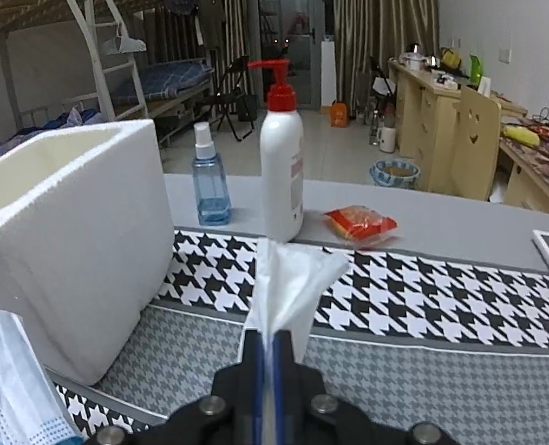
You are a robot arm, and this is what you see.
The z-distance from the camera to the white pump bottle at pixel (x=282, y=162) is 0.33 metres.
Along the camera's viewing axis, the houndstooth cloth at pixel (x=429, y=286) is 0.31 metres out.
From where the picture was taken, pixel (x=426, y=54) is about 2.96 metres away.
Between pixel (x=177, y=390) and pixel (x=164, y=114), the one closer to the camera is pixel (x=177, y=390).
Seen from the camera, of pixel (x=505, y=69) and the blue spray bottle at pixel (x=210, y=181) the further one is pixel (x=505, y=69).
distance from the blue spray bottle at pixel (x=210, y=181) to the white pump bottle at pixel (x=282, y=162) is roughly 0.11 metres
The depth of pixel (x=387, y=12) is 2.90 metres.
